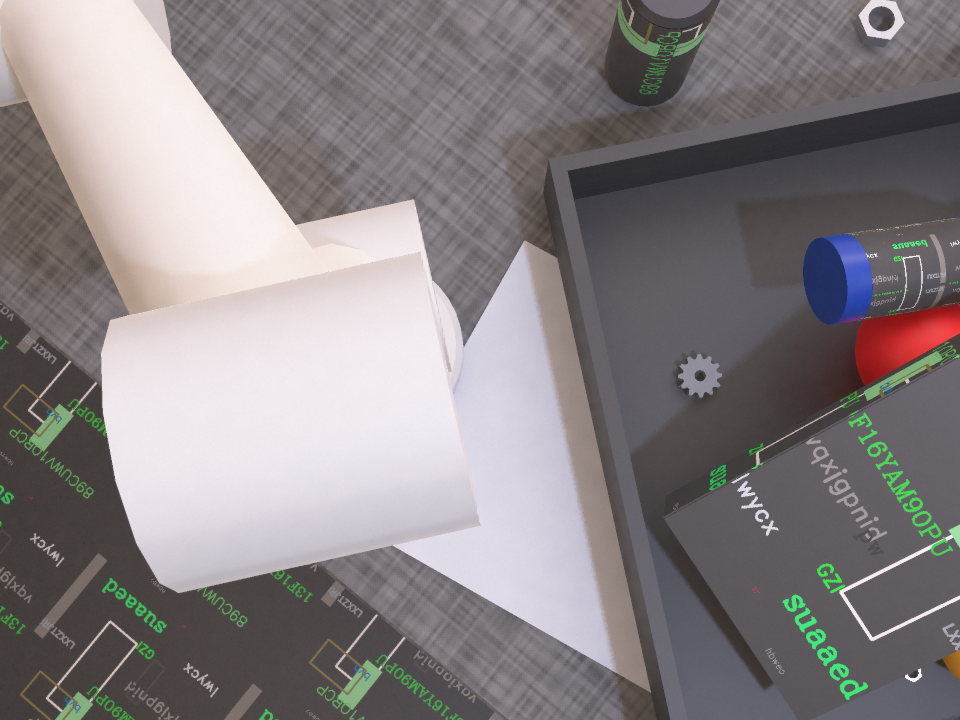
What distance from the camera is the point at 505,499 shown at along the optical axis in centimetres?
74.9

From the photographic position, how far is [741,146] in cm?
72.4

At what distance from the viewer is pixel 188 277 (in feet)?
1.240

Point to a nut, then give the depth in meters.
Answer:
(883, 11), 0.781 meters

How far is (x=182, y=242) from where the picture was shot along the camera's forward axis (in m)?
0.390

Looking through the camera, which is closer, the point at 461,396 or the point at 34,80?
the point at 34,80

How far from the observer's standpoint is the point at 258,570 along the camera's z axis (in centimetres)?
35.6

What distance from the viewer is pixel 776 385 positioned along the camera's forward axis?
754 millimetres

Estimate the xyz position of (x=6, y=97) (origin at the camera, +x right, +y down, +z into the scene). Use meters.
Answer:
(-0.238, -0.132, 0.609)

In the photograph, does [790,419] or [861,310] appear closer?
[861,310]

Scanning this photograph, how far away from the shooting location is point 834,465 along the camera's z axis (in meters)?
0.645

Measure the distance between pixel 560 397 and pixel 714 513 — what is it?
13.6cm

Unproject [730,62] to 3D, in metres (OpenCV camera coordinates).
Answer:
(0.163, -0.193, 0.785)

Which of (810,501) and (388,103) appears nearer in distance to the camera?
(810,501)

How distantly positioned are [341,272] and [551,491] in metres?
0.421

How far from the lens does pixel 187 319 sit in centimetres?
34.4

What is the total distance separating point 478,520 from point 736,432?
0.426 metres

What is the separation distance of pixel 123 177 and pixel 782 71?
0.496m
